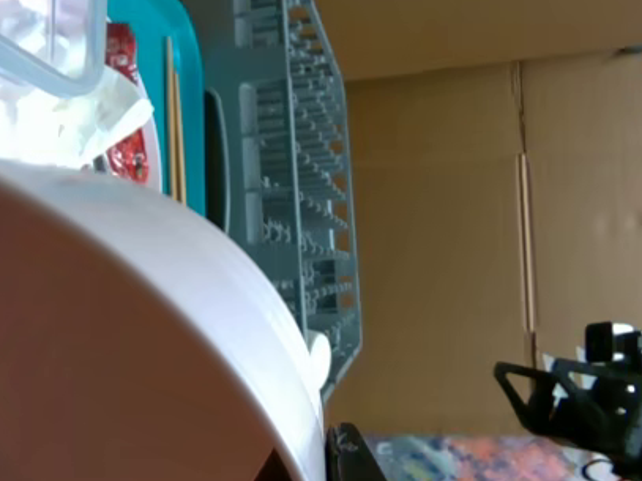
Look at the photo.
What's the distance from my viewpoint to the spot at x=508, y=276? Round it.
106 cm, roughly.
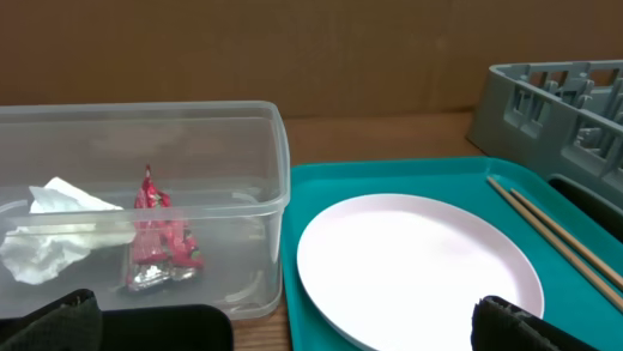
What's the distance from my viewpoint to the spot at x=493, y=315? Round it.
9 cm, roughly.
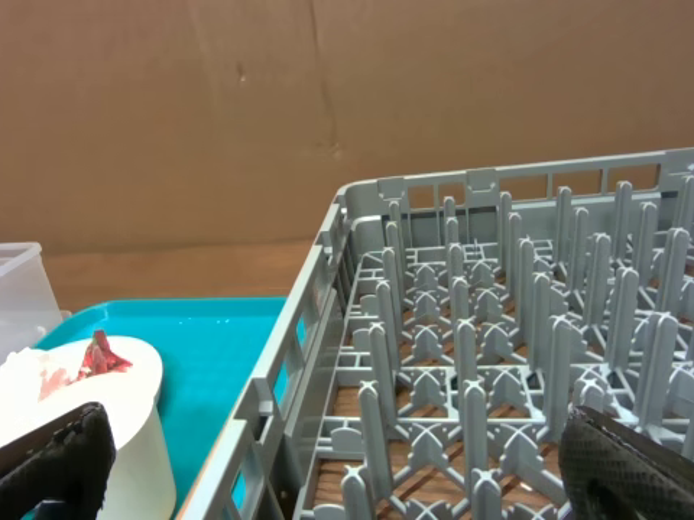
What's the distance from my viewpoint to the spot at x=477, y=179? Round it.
50 cm, roughly.
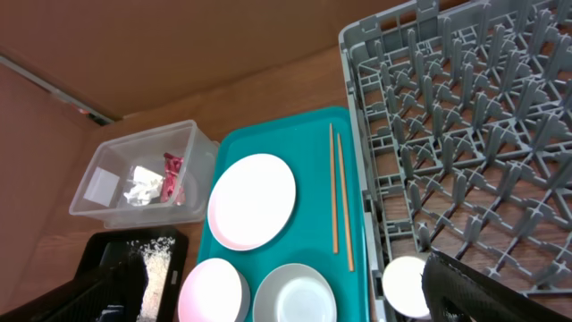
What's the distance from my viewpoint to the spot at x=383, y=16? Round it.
49 cm, roughly.
